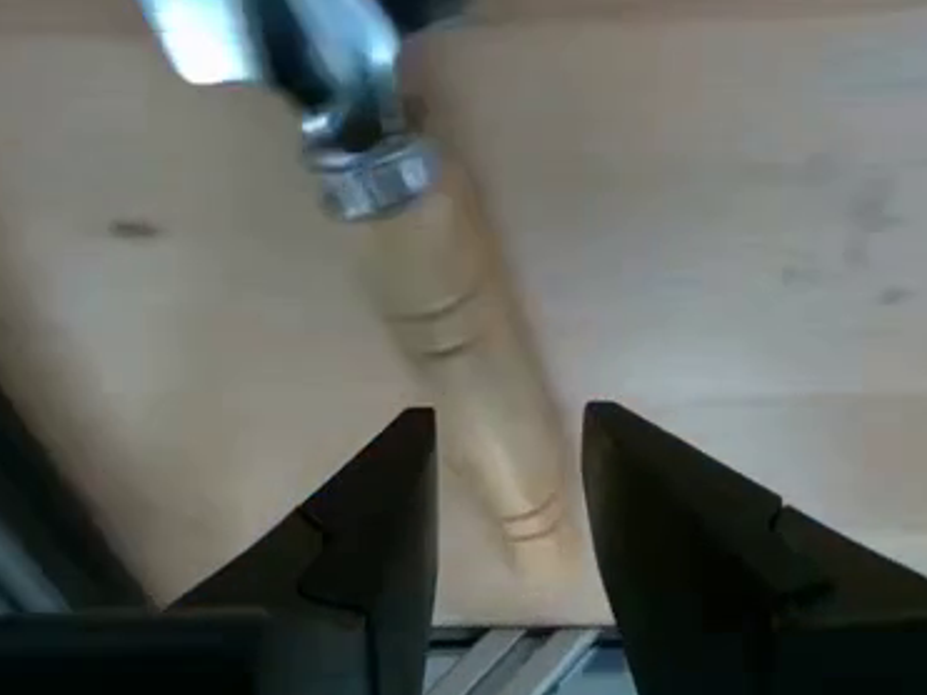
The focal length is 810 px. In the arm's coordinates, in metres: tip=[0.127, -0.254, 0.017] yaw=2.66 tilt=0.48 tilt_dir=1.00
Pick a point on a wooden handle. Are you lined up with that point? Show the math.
Wooden handle: pixel (473, 373)
Spot straight below the gripper: (502, 339)
Gap right in the picture ≈ -0.003 m
Gap up in the picture ≈ -0.006 m
Picture right, in the arm's axes = (cos(yaw), sin(yaw)) = (cos(2.66), sin(2.66)) = (-0.886, 0.463)
Picture up, in the arm's axes = (-sin(yaw), cos(yaw)) = (-0.463, -0.886)
Move = gap right × picture right + gap up × picture up = -0.003 × (-0.886, 0.463) + (-0.006) × (-0.463, -0.886) = (0.005, 0.004) m
New position = tip + move = (0.127, -0.254) + (0.005, 0.004) = (0.132, -0.250) m
Distance to move = √(0.005² + 0.004²) = 0.006 m
Lined up (within 0.02 m)? 0.006 < 0.02, so yes
